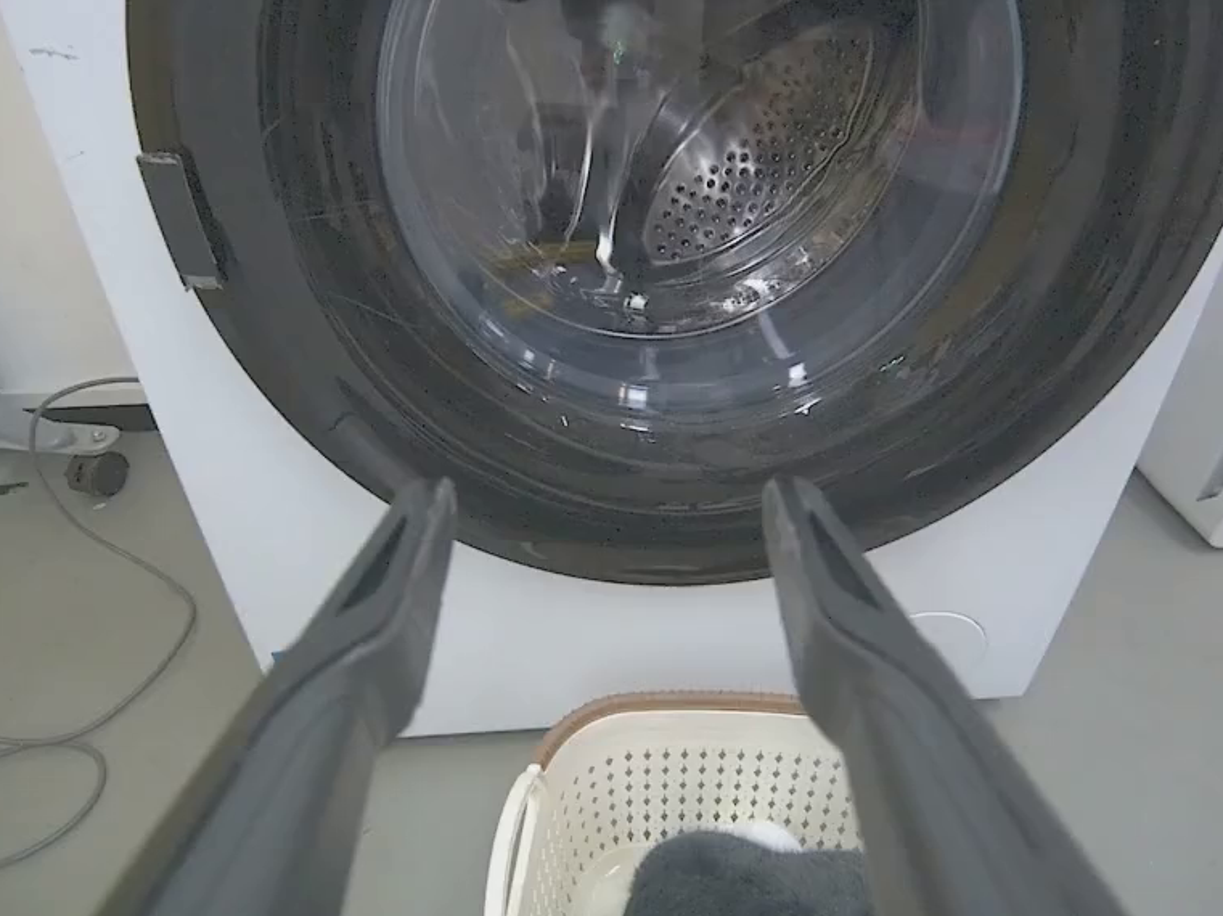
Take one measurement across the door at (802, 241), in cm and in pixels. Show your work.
Actual size ≈ 47.1 cm
Opposite edges: (208, 241), (1212, 241)
Size in the image = 1212 − 208 = 1004 px
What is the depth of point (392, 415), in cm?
42.3
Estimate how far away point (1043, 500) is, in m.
0.525
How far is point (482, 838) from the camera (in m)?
0.597
